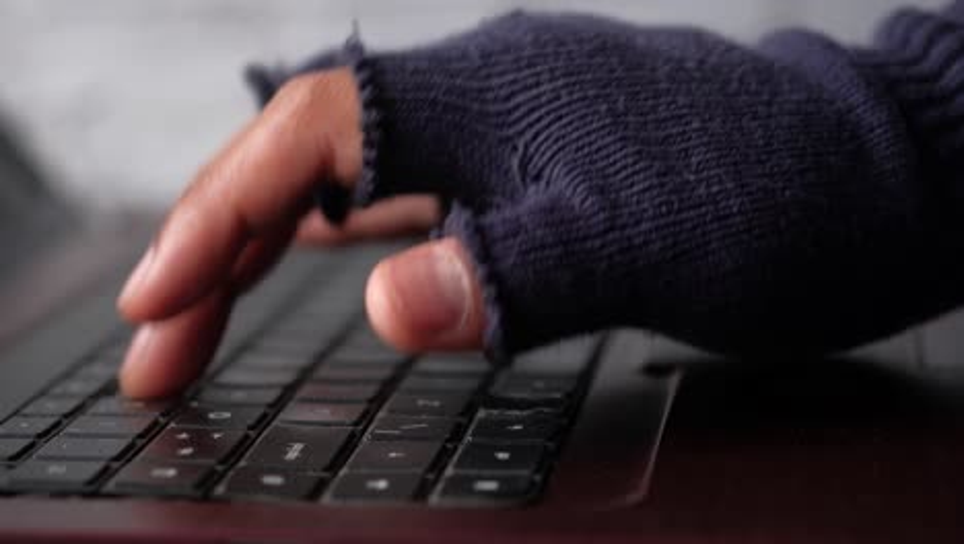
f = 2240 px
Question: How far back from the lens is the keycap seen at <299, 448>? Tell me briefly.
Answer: The range from the camera to the keycap seen at <299, 448> is 33.6 cm.

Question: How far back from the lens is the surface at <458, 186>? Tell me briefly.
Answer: The range from the camera to the surface at <458, 186> is 35.0 cm.

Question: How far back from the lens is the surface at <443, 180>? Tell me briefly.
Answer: The range from the camera to the surface at <443, 180> is 34.9 cm.

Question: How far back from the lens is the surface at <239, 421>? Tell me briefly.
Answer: The range from the camera to the surface at <239, 421> is 35.2 cm.

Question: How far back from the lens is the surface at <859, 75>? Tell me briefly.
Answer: The range from the camera to the surface at <859, 75> is 34.8 cm.

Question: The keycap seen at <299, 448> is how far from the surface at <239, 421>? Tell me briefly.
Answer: The distance of the surface at <239, 421> from the keycap seen at <299, 448> is about 1.9 cm.

